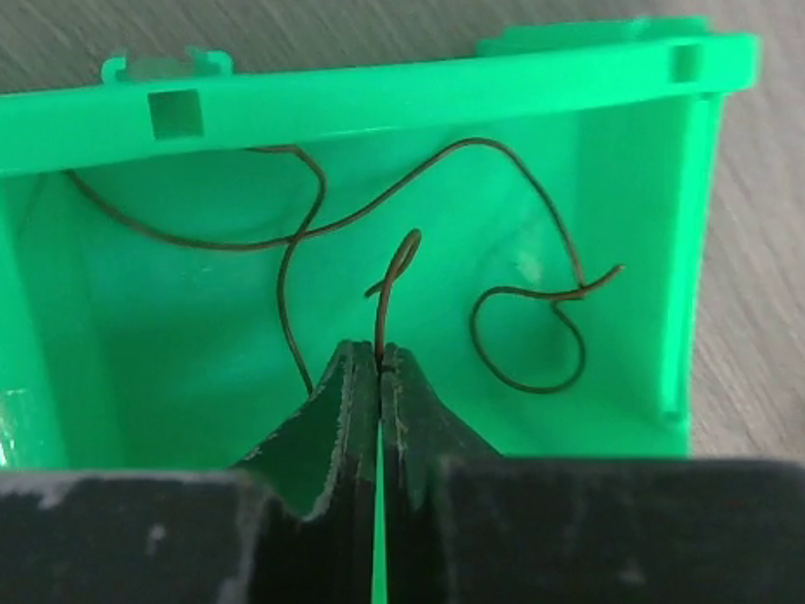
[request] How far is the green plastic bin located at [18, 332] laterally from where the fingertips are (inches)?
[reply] 2.0 inches left or so.
